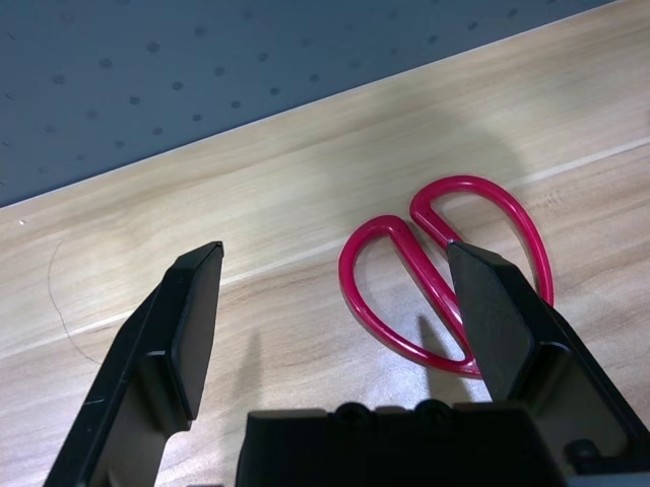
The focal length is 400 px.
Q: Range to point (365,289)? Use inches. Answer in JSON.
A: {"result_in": 7.2}
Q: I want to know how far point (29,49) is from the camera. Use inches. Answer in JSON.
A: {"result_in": 6.8}
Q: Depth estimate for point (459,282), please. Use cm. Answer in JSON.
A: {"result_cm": 12.1}
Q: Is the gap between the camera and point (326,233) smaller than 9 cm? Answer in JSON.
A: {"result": false}
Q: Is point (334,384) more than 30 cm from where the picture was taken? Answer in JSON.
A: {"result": false}
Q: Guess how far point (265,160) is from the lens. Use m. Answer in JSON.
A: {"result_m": 0.233}
